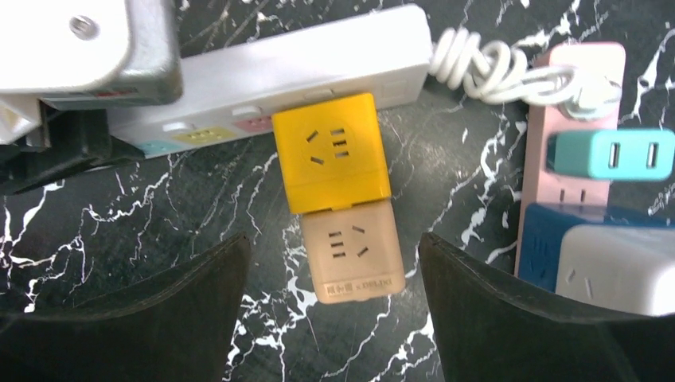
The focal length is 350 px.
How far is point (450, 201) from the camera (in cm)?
25.4
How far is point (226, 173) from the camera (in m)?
0.266
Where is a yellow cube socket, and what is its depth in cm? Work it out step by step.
Pixel: (326, 133)
Opposite edges: (321, 103), (342, 208)
Apparent size = sqrt((342 - 321)^2 + (208 - 103)^2) = 107 px
True size: about 5.9 cm
Distance from the camera = focal length * true size / apparent size = 350 * 5.9 / 107 = 19.3 cm
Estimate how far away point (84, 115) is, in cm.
13.1
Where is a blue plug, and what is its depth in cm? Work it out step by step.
Pixel: (629, 154)
Opposite edges: (610, 130), (610, 179)
Apparent size = 179 - 130 = 49 px
True size: about 2.5 cm
Distance from the camera = focal length * true size / apparent size = 350 * 2.5 / 49 = 17.9 cm
